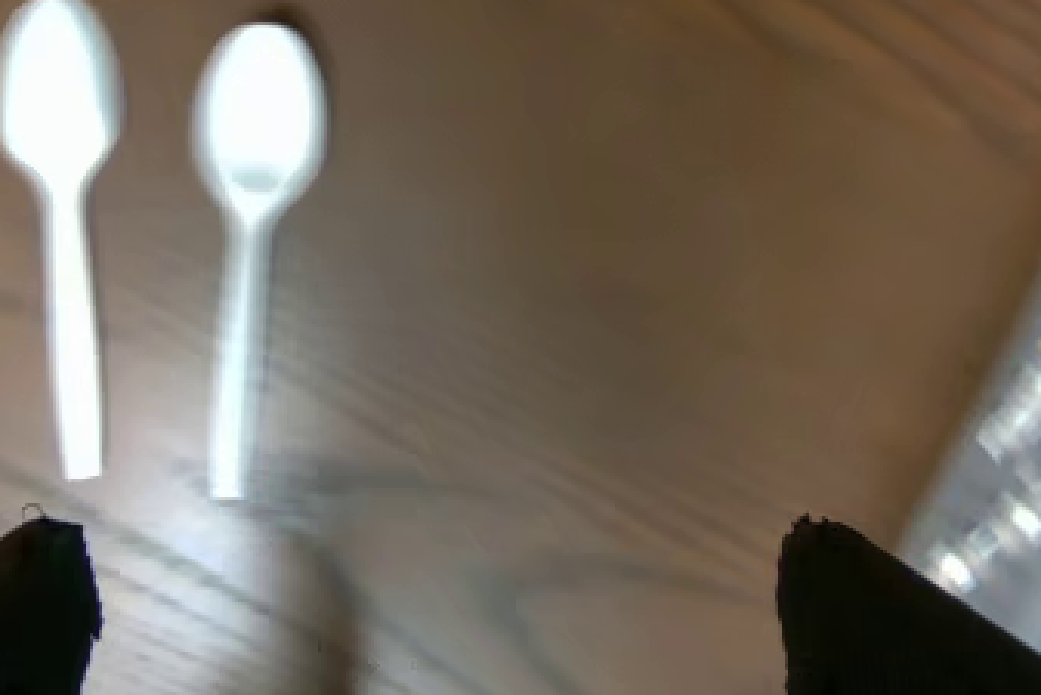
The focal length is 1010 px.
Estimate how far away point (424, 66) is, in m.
0.35
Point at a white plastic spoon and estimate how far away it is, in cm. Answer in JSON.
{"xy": [57, 75], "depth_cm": 34.2}
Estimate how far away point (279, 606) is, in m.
0.37
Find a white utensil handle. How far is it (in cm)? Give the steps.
Location: (248, 248)
Opposite edges: (228, 499), (250, 225)
Size in the image = sqrt((250 - 228)^2 + (499 - 225)^2) = 275 px
Actual size: about 10.1 cm
Distance = focal length * actual size / size in the image = 1010 * 10.1 / 275 = 37.1 cm
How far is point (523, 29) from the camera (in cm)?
34.6
